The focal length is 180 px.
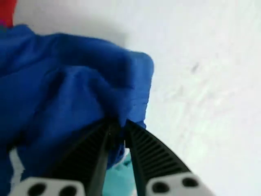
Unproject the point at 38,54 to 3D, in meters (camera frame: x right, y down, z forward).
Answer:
(-0.073, -0.034, 0.147)

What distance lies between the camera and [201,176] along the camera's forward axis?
21.8cm

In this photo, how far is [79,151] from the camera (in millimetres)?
97

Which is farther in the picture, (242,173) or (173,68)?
(242,173)

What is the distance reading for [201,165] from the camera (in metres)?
0.213

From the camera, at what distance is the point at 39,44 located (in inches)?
5.80

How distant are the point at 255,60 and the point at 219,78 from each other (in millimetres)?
35

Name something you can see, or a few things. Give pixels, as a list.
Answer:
- bunched blue shirt (70,85)

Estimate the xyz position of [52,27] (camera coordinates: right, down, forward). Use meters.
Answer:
(-0.068, -0.062, 0.164)

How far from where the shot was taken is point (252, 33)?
0.162 m

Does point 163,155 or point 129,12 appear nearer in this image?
point 163,155

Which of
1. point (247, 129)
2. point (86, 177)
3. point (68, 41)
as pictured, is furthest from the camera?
point (247, 129)

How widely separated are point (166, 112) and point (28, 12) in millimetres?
158

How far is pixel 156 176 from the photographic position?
0.081m

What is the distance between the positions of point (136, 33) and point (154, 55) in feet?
0.083

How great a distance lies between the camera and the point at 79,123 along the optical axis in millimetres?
139

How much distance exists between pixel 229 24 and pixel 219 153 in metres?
0.135

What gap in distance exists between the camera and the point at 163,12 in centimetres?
15.7
